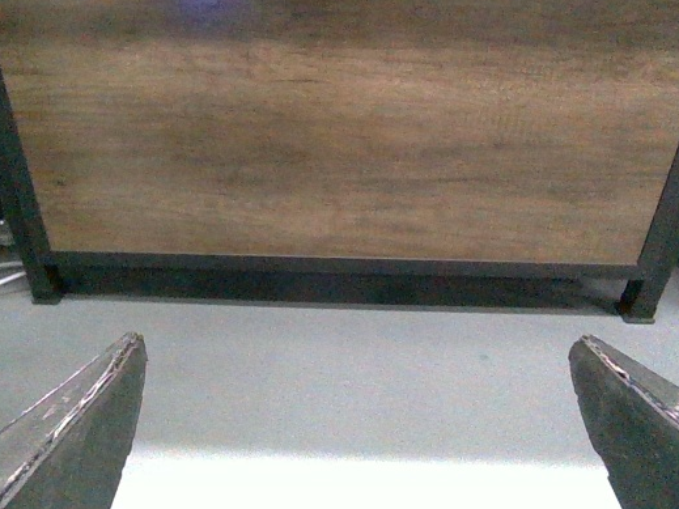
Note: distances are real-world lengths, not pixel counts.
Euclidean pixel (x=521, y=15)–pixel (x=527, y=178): 9 inches
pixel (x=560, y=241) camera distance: 33 inches
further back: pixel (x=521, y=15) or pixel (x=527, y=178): pixel (x=527, y=178)
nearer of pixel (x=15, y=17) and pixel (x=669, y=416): pixel (x=669, y=416)
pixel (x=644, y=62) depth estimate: 27 inches
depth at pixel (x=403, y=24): 26 inches
